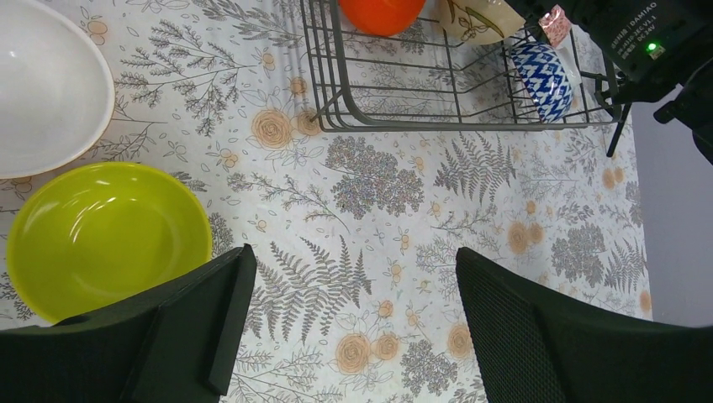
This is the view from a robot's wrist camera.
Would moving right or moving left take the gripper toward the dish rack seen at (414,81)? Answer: Right.
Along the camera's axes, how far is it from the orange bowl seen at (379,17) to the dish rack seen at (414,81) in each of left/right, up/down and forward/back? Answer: Right 4.8 cm, down 4.1 cm and forward 7.6 cm.
